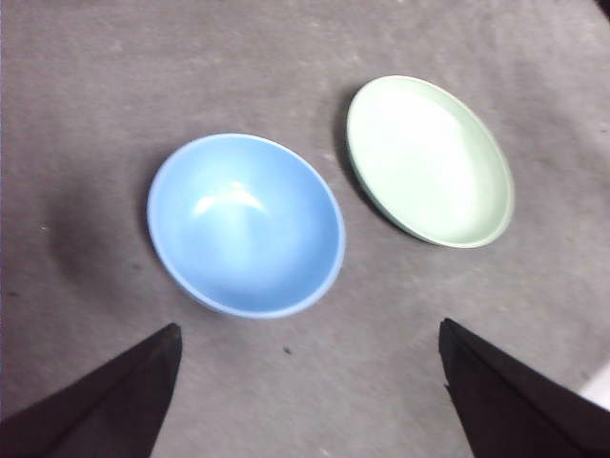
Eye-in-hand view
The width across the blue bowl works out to 141 mm.
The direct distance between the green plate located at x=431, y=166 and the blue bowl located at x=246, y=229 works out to 233 mm.
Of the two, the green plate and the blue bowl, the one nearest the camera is the blue bowl.
